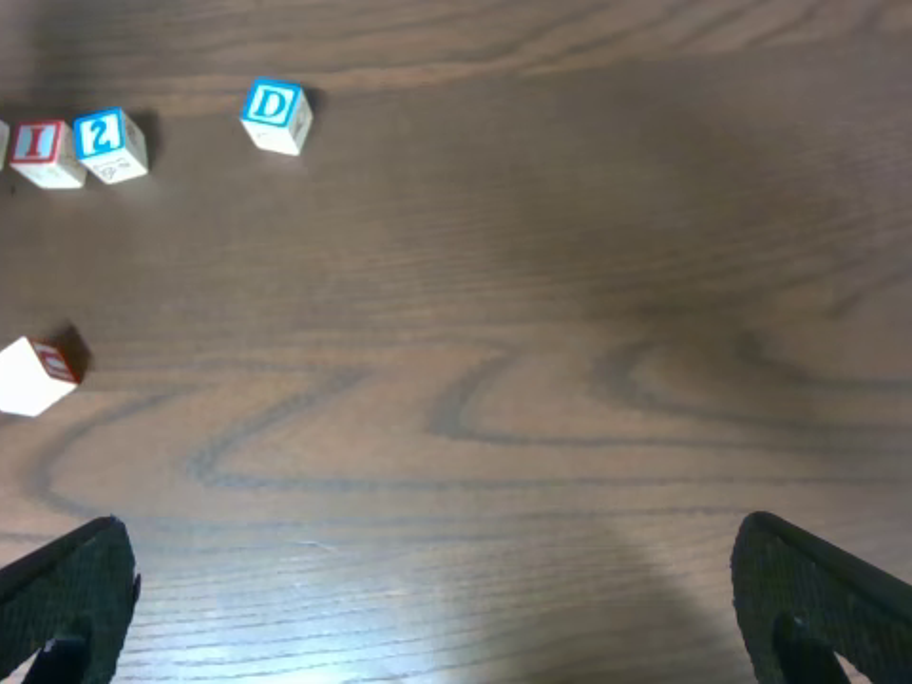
The lateral correction needed for the white cube at <25, 373> is to the left.
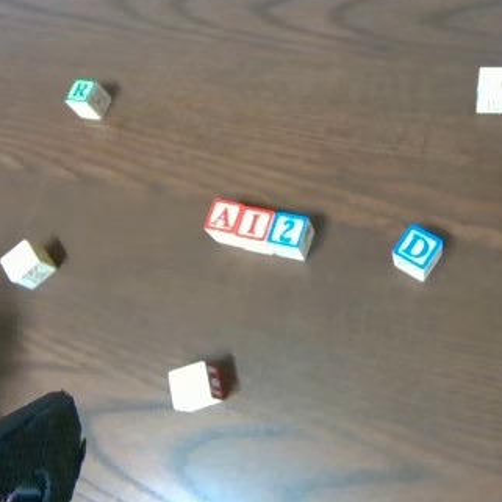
The lateral correction needed for the white cube at <496, 80> is to the right.
